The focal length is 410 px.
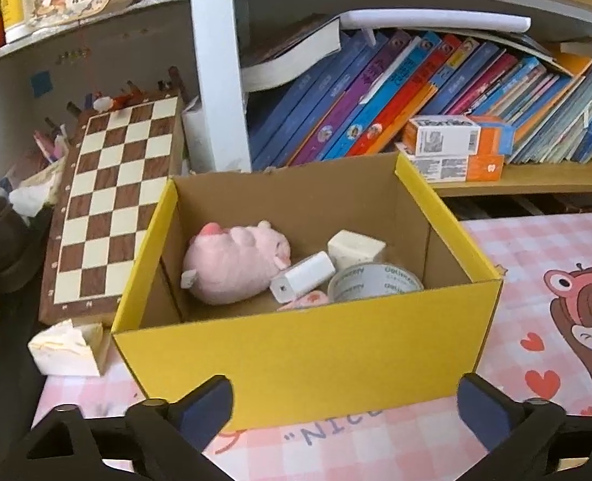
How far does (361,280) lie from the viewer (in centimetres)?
37.2

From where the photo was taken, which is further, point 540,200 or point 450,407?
point 540,200

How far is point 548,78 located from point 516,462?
0.622 metres

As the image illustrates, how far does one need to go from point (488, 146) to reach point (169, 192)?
0.396 metres

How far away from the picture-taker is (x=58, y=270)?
1.218 ft

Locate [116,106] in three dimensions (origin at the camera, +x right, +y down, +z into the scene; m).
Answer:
(-0.232, -0.174, 0.461)

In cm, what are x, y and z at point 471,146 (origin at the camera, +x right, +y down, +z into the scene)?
(22.3, -12.7, 48.0)

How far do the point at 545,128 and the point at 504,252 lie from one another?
253mm

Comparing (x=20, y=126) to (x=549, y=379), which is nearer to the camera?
(x=549, y=379)

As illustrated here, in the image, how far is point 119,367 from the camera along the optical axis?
0.340 metres

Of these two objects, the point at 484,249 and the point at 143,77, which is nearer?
the point at 484,249

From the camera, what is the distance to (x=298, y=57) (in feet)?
1.393

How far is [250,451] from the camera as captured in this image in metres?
0.266

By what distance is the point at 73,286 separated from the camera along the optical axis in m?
0.363

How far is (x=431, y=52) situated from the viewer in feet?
1.542

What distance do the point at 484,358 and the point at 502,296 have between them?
0.304ft

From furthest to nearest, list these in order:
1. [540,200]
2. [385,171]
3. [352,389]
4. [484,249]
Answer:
[540,200], [484,249], [385,171], [352,389]

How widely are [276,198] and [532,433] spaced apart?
361 millimetres

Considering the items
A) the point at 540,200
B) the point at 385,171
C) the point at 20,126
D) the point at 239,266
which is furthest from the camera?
the point at 540,200

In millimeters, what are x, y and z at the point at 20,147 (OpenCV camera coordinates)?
(-495, -176, 587)

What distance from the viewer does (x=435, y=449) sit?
9.84 inches

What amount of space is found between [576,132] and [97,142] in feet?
2.322

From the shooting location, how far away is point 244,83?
1.421 feet
